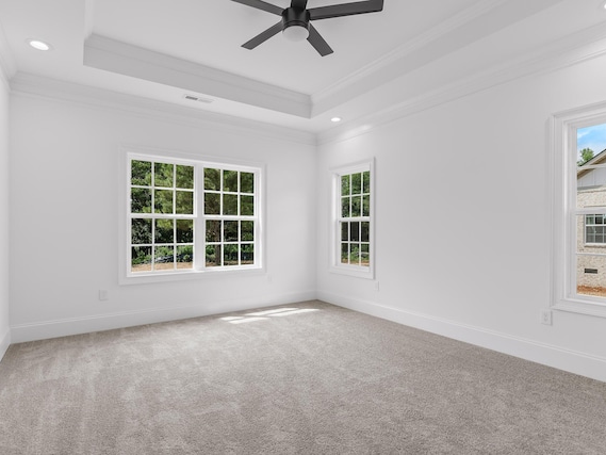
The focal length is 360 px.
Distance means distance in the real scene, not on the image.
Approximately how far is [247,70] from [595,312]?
4017mm

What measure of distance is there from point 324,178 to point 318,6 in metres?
2.98

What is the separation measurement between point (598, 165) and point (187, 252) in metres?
4.42

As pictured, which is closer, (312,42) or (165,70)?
(312,42)

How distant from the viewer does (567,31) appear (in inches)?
112

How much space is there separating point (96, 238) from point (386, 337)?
340 centimetres

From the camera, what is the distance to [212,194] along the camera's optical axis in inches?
196

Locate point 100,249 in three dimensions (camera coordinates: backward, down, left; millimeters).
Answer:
(-4017, 255, 2308)

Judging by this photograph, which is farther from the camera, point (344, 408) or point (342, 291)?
point (342, 291)

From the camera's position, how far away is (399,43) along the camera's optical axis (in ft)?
11.3

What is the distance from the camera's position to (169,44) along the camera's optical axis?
11.4 ft

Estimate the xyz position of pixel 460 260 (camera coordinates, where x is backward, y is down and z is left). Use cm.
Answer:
(-381, 35, -166)

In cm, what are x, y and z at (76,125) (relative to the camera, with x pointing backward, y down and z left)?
(-387, -112, 250)

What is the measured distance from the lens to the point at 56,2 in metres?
2.42

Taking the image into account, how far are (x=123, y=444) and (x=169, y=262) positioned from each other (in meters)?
2.89

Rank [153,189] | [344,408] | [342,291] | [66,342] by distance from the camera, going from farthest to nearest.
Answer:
[342,291] → [153,189] → [66,342] → [344,408]

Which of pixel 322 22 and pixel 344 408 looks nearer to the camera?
pixel 344 408

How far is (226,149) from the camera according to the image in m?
4.94

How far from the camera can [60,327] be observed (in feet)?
12.3

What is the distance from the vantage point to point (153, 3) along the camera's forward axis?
2849 millimetres

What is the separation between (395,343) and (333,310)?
1.48 meters

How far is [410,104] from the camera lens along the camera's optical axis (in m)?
4.28

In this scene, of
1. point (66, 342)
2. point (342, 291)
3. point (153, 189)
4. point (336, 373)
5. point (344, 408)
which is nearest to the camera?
point (344, 408)
